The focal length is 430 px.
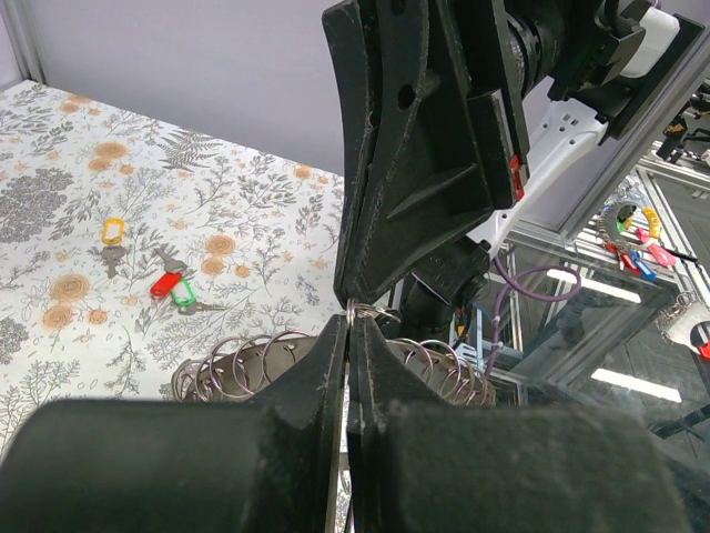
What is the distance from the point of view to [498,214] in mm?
465

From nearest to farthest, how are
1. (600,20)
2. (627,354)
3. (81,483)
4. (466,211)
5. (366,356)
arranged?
1. (81,483)
2. (366,356)
3. (466,211)
4. (600,20)
5. (627,354)

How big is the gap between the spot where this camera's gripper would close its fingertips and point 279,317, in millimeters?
394

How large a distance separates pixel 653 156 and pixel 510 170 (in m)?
1.19

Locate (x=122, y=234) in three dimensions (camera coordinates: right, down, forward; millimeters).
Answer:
(-307, -49, 560)

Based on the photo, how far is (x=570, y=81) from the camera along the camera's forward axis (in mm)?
264

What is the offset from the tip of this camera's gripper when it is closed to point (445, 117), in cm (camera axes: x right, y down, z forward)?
(3.9, -8.1, 2.4)

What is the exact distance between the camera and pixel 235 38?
0.69 meters

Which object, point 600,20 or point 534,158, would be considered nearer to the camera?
point 600,20

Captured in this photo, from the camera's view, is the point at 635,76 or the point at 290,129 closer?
the point at 635,76

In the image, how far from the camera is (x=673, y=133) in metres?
1.09

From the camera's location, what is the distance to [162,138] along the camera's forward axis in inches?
28.36

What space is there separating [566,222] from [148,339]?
2.313 ft

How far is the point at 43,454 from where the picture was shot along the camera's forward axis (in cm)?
3.1

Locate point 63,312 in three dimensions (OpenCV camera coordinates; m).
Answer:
(-0.323, 0.044, 0.469)

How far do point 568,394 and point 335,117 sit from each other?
1.835ft

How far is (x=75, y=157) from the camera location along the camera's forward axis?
2.106ft

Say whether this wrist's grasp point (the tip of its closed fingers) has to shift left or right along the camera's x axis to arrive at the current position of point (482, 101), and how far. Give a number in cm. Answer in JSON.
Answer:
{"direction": "right", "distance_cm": 5.2}

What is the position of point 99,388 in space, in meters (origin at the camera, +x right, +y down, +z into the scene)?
(-0.256, 0.115, 0.424)

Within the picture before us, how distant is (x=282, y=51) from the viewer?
2.251ft

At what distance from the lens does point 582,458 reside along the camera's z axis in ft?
0.10

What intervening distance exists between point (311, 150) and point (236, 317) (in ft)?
1.30

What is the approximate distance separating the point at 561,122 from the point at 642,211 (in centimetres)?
48.4

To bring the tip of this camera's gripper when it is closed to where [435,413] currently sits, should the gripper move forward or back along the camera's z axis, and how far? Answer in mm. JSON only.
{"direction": "back", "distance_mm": 116}

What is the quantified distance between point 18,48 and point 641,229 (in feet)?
3.95

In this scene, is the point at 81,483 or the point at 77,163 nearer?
the point at 81,483

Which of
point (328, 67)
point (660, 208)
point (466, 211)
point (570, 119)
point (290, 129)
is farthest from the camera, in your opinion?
point (660, 208)
